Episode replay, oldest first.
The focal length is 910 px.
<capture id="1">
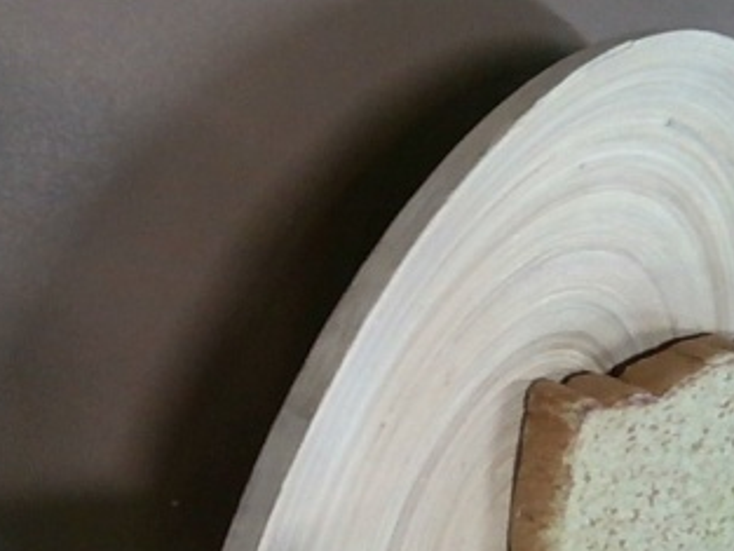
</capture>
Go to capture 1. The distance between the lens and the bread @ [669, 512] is 12.5 inches.
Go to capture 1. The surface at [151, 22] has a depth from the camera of 6.6 inches.
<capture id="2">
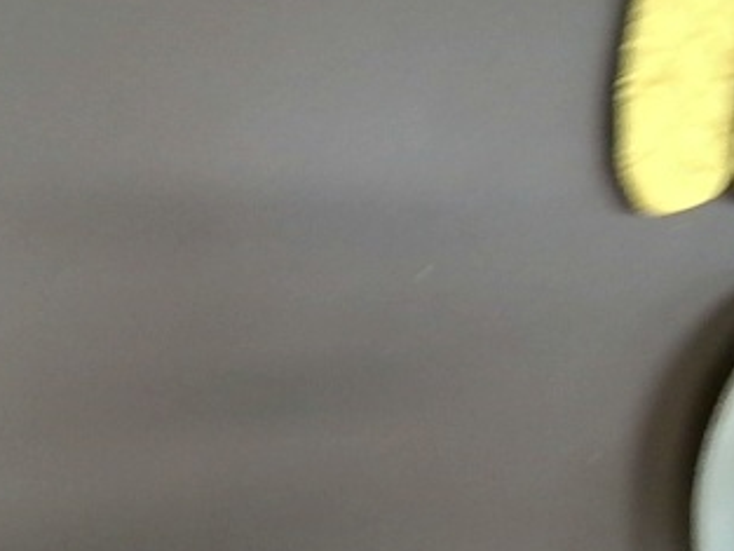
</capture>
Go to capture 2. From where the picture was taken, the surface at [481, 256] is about 22.3 inches away.
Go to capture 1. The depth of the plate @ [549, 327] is 10.8 inches.
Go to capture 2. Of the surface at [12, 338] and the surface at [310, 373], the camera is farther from the surface at [310, 373].
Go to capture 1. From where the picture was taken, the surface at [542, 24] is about 10.4 inches away.
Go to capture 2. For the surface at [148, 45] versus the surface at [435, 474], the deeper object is the surface at [435, 474].
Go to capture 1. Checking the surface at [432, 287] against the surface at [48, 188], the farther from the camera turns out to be the surface at [432, 287].
